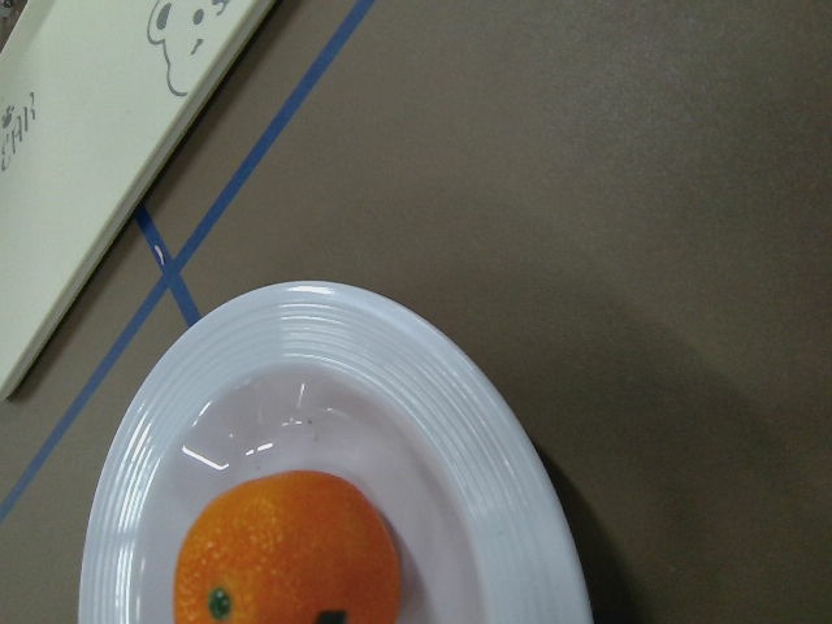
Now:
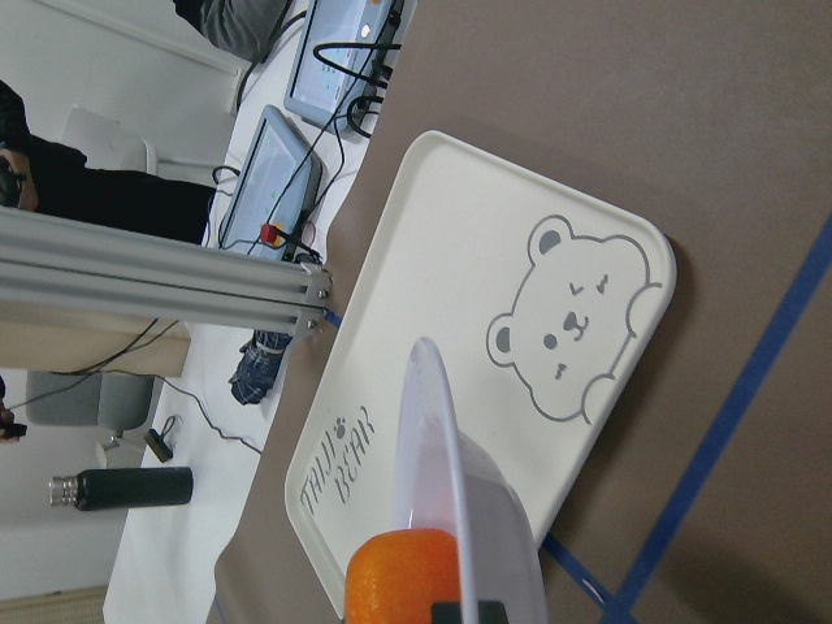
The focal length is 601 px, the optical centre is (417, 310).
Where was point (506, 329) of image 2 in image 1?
[169, 5]
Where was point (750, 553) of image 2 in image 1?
[278, 208]
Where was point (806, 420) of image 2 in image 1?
[353, 84]
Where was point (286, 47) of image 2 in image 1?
out of view
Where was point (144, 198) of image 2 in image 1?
out of view
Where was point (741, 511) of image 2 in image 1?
[284, 171]
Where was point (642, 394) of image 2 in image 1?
[251, 67]
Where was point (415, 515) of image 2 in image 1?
out of view
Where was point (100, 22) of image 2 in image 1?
out of view
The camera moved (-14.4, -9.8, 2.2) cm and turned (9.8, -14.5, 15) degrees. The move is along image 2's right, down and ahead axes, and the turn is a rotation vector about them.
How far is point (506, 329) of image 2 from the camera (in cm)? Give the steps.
Same point in image 1: (169, 5)
Lens distortion: small
With the camera's turn undone = (169, 5) rotated by (-9.8, 14.5, -15) degrees = (294, 187)
Shift in x = 294 - 506 = -212 px
Pixels from centre = 294 - 417 = -123 px
Depth = (focal length * move right - pixels from centre * move ahead) / shift = (601 * (-14.4) - (-123) * 2.2) / (-212) = (-8654.4 - (-270.6)) / (-212) = -8383.8 / (-212) = 39.5 cm
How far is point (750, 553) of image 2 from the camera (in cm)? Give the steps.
Same point in image 1: (278, 208)
Lens distortion: small
With the camera's turn undone = (278, 208) rotated by (-9.8, 14.5, -15) degrees = (424, 331)
Shift in x = 424 - 750 = -326 px
Pixels from centre = 424 - 417 = 7 px
Depth = (focal length * move right - pixels from centre * move ahead) / shift = (601 * (-14.4) - 7 * 2.2) / (-326) = (-8654.4 - 15.4) / (-326) = -8669.8 / (-326) = 26.6 cm
